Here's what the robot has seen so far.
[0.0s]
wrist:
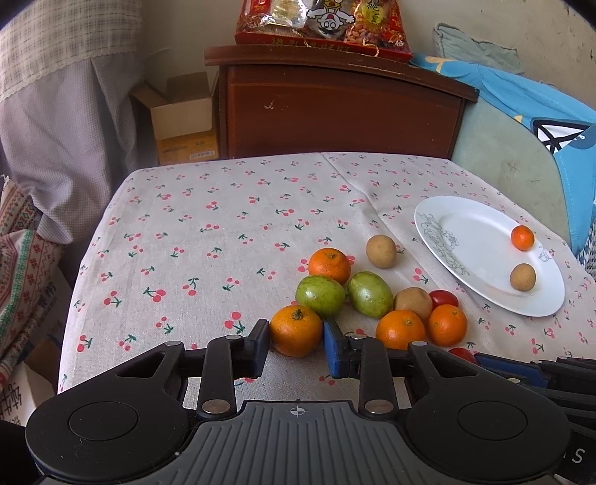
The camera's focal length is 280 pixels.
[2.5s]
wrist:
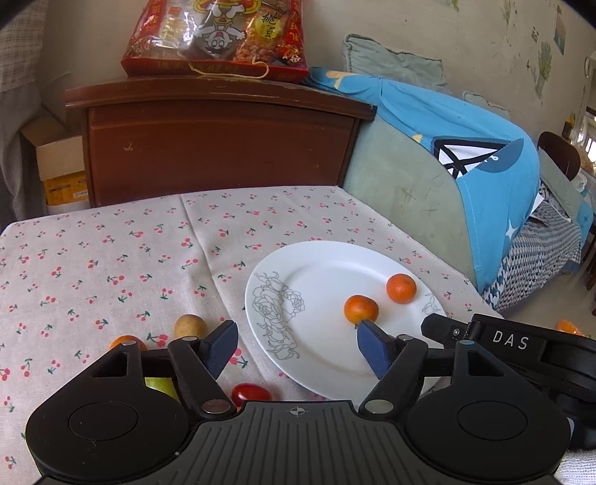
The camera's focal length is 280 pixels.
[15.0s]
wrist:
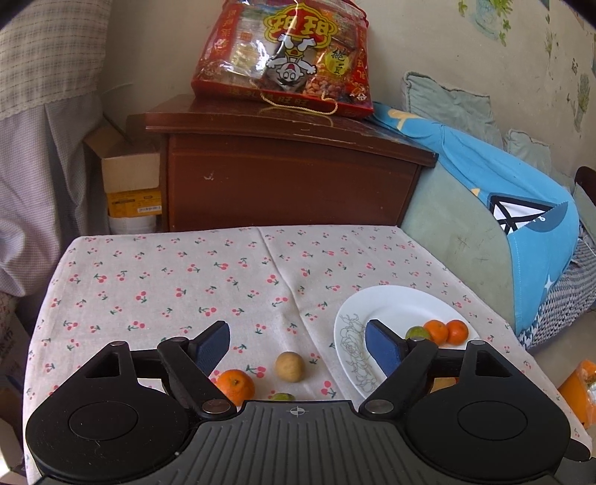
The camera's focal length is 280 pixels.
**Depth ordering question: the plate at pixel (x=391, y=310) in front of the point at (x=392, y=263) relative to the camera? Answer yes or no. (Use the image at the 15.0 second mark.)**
yes

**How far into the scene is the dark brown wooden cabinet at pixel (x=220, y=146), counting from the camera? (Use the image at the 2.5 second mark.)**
The dark brown wooden cabinet at pixel (x=220, y=146) lies at roughly 14.9 inches from the camera.

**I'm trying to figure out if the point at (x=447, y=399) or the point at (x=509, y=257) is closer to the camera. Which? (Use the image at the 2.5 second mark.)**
Of the point at (x=447, y=399) and the point at (x=509, y=257), the lower depth value goes to the point at (x=447, y=399).

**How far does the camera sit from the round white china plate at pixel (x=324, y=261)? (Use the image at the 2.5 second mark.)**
The round white china plate at pixel (x=324, y=261) is at a depth of 12.2 inches.

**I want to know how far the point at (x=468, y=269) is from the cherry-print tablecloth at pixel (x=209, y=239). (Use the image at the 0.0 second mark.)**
Going straight from the point at (x=468, y=269) to the cherry-print tablecloth at pixel (x=209, y=239) covers 9.4 inches.

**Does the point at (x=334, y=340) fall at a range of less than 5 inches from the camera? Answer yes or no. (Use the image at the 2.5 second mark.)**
no

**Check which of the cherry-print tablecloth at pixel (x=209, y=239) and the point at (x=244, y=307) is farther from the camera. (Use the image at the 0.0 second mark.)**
Ranking the cherry-print tablecloth at pixel (x=209, y=239) and the point at (x=244, y=307) by depth, the farther comes out as the cherry-print tablecloth at pixel (x=209, y=239).

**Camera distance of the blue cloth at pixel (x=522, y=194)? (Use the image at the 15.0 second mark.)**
From the lens, the blue cloth at pixel (x=522, y=194) is about 11.9 inches away.

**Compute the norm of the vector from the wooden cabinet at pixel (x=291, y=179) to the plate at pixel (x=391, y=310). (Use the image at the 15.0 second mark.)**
The Euclidean distance from the wooden cabinet at pixel (x=291, y=179) to the plate at pixel (x=391, y=310) measures 9.6 inches.

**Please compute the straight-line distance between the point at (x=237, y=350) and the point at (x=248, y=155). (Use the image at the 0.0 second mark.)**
The segment joining the point at (x=237, y=350) and the point at (x=248, y=155) has a length of 14.8 inches.

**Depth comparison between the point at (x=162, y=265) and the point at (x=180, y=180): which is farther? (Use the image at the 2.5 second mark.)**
Comparing the point at (x=162, y=265) with the point at (x=180, y=180), the object at greater depth is the point at (x=180, y=180).

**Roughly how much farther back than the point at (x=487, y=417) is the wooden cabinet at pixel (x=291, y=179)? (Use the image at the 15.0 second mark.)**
Compared with the point at (x=487, y=417), the wooden cabinet at pixel (x=291, y=179) is farther from the lens by 14.8 inches.

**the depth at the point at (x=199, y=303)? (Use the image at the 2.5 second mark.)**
Along the camera's viewing axis, the point at (x=199, y=303) is 9.1 inches out.

